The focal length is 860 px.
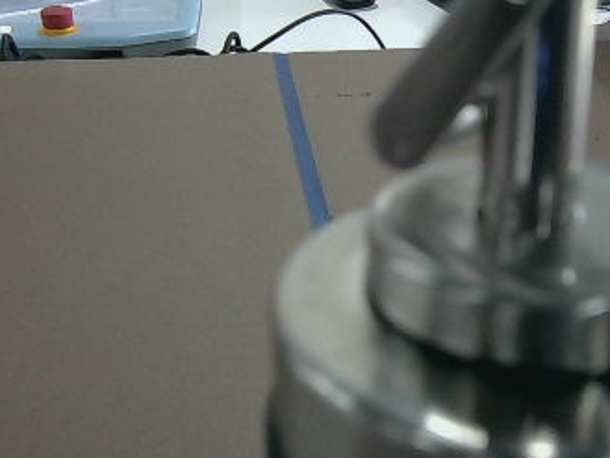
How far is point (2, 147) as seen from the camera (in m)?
0.49

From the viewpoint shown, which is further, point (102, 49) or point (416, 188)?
point (102, 49)

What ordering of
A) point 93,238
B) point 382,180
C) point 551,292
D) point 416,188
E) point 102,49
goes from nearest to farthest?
point 551,292 → point 416,188 → point 93,238 → point 382,180 → point 102,49

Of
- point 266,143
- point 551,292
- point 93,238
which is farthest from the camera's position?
point 266,143

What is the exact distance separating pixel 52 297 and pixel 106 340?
0.04m

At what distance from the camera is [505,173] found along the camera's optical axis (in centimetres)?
16.4

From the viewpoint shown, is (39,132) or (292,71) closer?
(39,132)

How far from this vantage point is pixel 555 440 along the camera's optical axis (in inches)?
5.46

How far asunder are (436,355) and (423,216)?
2.9cm

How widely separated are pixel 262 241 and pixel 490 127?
24.6 cm

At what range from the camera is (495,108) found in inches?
6.37

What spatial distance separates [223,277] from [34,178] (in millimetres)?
135

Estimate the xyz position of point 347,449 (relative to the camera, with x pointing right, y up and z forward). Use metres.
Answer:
(0.008, -0.039, 0.153)

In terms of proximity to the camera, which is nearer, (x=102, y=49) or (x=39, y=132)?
(x=39, y=132)

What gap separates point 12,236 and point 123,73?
0.19 m

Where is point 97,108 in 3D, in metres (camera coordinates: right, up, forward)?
(-0.122, 0.072, 0.529)

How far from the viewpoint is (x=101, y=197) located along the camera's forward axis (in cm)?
44.0

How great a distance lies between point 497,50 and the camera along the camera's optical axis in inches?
6.02

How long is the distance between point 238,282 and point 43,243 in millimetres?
94

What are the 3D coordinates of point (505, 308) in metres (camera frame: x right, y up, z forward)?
(0.035, -0.014, 0.146)

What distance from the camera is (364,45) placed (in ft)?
3.02

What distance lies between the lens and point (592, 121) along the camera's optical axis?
1.680ft

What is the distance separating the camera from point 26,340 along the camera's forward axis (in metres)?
0.35
